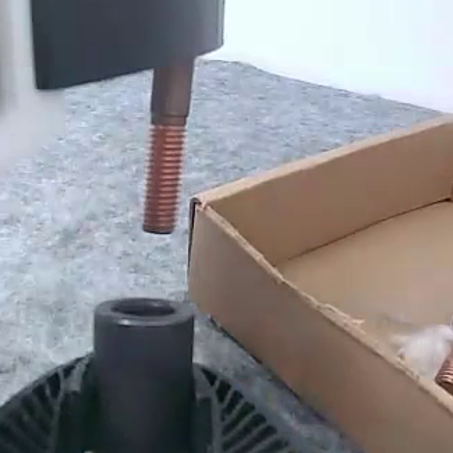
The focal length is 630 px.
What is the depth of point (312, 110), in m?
0.449
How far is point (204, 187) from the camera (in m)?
0.339
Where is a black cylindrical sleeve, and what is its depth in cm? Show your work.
Position in the image: (141, 428)
Endpoints: (97, 403), (194, 406)
Apparent size = sqrt((194 - 97)^2 + (406 - 403)^2) = 97 px
Real size ≈ 1.8 cm
Distance = focal length * real size / apparent size = 630 * 1.8 / 97 = 11.7 cm
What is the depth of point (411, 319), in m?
0.238
